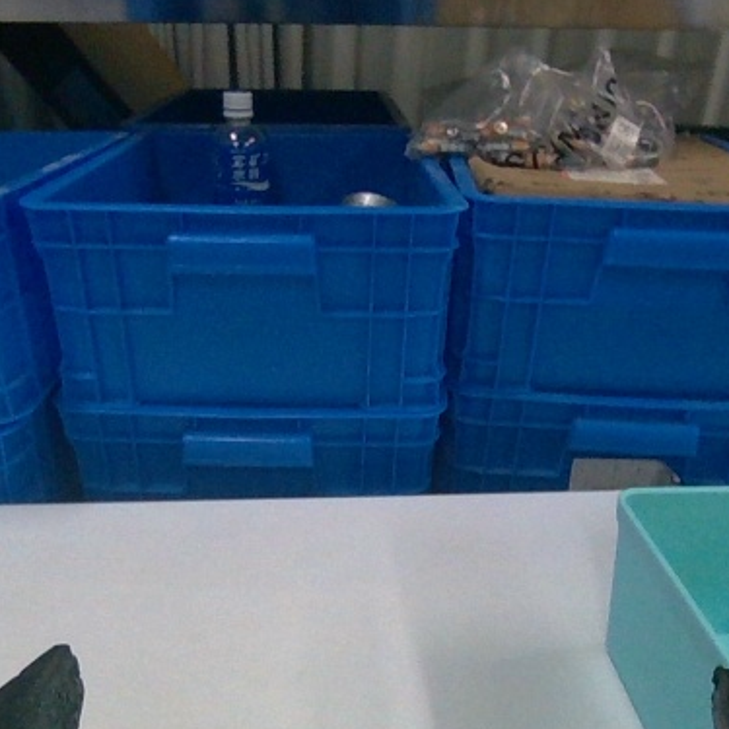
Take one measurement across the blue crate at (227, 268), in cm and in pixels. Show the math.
Real size ≈ 28.6 cm
Opposite edges: (47, 268), (450, 268)
Size in the image = 450 − 47 = 403 px
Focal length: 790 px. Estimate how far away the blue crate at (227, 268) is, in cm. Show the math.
Depth = focal length × real size ÷ size in the image = 790 × 28.6 ÷ 403 = 56.1 cm
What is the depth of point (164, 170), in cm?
89.4
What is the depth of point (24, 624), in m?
0.474
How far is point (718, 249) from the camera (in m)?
0.569
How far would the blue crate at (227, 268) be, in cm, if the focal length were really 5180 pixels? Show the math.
Depth = focal length × real size ÷ size in the image = 5180 × 28.6 ÷ 403 = 367.6 cm
